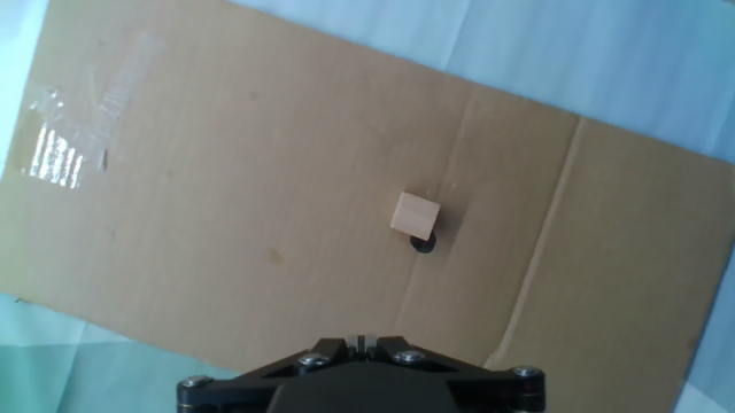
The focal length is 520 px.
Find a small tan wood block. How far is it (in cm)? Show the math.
Pixel: (417, 211)
Endpoints: (395, 209), (434, 223)
Size in the image = √((434 − 395)² + (223 − 209)²) = 41 px
True size ≈ 3.1 cm
Depth = focal length × true size ÷ size in the image = 520 × 3.1 ÷ 41 = 39.3 cm
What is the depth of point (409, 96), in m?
0.412
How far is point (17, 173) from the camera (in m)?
0.431
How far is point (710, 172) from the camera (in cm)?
40.6
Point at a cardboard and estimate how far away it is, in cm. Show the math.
Pixel: (218, 247)
Endpoints: (21, 119), (698, 336)
Size in the image = √((698 − 21)² + (336 − 119)²) = 711 px
True size ≈ 57.5 cm
Depth = focal length × true size ÷ size in the image = 520 × 57.5 ÷ 711 = 42.1 cm
